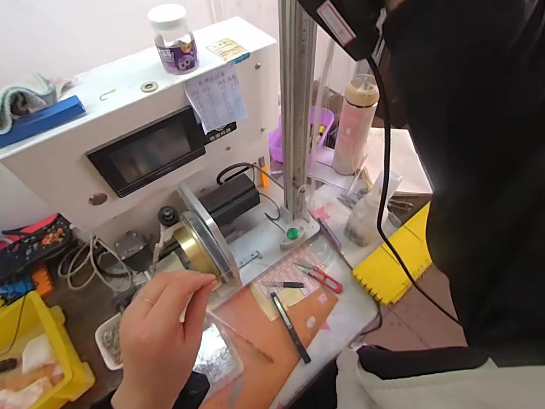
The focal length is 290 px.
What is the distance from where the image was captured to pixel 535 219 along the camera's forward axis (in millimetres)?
168

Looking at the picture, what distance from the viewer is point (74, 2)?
0.485 meters

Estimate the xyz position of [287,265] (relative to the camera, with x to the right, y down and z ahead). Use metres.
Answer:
(0.030, 0.120, 0.572)

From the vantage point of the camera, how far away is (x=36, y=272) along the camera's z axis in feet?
1.862

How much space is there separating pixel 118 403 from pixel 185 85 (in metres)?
0.342

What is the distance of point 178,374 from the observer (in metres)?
0.269

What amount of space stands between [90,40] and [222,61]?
319mm

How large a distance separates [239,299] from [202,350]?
101 millimetres

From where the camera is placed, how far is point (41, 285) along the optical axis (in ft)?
1.810

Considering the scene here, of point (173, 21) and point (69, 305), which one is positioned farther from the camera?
point (69, 305)

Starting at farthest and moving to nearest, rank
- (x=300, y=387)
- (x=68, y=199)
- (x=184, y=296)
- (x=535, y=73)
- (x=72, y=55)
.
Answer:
(x=72, y=55) > (x=300, y=387) > (x=68, y=199) > (x=184, y=296) > (x=535, y=73)

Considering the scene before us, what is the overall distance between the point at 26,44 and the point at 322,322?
674 millimetres

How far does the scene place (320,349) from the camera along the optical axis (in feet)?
1.601

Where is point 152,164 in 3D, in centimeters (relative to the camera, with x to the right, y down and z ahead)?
(-19.6, -6.6, 47.5)

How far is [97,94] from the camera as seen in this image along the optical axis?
0.338m

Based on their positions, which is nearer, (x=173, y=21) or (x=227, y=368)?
(x=173, y=21)

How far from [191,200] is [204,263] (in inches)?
3.60

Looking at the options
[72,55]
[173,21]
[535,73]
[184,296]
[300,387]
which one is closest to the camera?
[535,73]

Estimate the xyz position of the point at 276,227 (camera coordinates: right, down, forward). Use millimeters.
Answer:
(9, 47, 601)

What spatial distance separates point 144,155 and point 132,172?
3.7 centimetres

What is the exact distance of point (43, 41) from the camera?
1.579 ft

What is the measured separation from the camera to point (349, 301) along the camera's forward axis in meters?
0.528

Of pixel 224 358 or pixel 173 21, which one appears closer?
pixel 173 21
